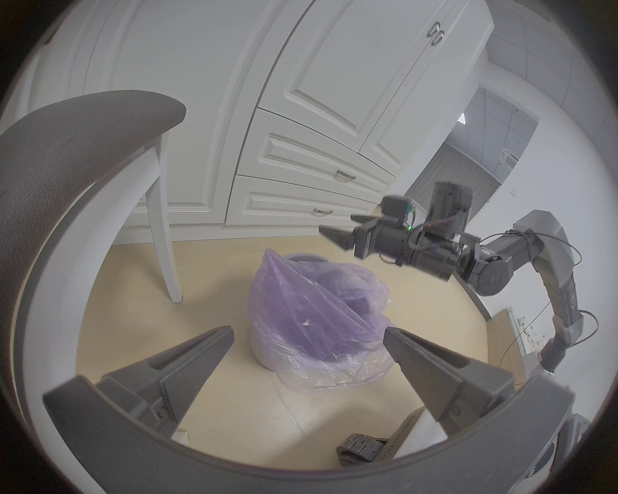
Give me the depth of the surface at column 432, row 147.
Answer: 159.4 centimetres
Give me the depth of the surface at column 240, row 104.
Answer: 28.1 centimetres
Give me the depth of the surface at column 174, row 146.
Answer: 27.4 centimetres
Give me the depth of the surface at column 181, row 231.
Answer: 45.3 centimetres
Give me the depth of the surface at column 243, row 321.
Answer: 41.6 centimetres
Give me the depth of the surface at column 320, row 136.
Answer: 43.9 centimetres
